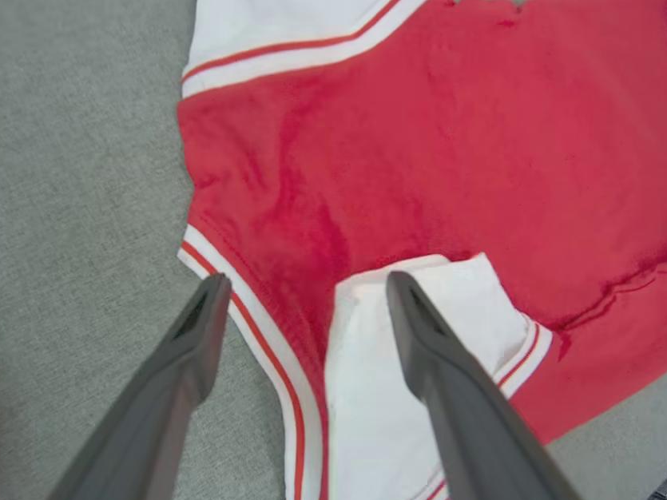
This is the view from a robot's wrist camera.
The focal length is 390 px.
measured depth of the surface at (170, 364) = 7 cm
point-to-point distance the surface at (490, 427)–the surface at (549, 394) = 18 cm
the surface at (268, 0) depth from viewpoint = 20 cm
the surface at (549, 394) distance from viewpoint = 21 cm
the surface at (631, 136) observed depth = 27 cm
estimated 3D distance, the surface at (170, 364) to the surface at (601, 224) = 26 cm
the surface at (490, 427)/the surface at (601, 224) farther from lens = the surface at (601, 224)
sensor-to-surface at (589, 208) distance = 24 cm
